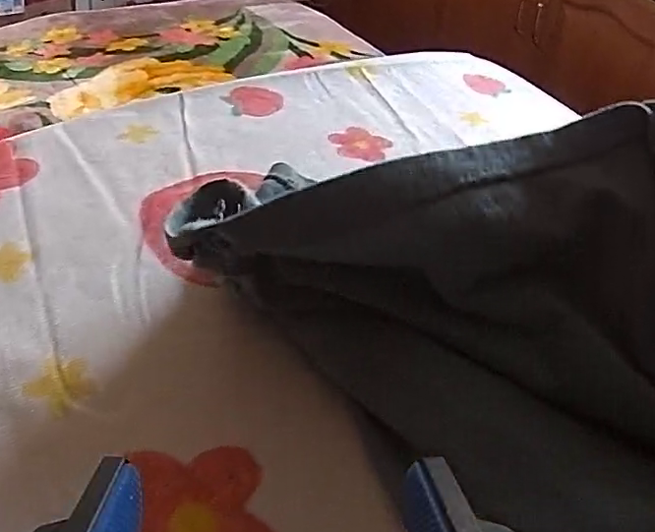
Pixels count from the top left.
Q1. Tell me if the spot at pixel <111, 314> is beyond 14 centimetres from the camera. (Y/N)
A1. Y

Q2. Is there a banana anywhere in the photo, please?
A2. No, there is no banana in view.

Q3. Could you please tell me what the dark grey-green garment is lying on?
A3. A white flower-print cloth

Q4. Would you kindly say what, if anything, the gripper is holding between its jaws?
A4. The gripper isn't holding anything between its jaws.

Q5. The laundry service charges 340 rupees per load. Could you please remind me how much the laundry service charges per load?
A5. 340 rupees

